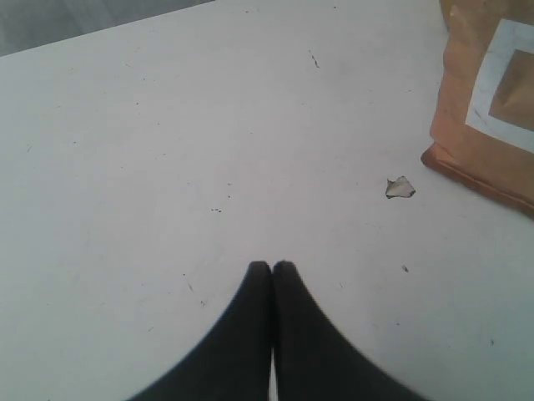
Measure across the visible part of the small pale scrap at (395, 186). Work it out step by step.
Actual size ~ 1.9 cm
Opposite edges: (386, 187), (412, 186)
Size in the image = sqrt((412 - 386)**2 + (187 - 186)**2) = 26 px
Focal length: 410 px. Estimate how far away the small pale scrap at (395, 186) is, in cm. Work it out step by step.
Depth = focal length * actual size / size in the image = 410 * 1.9 / 26 = 30.0 cm
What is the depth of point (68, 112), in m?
0.500
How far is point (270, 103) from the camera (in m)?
0.432
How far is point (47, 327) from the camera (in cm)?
28.6
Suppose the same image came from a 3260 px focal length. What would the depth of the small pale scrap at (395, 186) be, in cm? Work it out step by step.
Depth = focal length * actual size / size in the image = 3260 * 1.9 / 26 = 238.2 cm
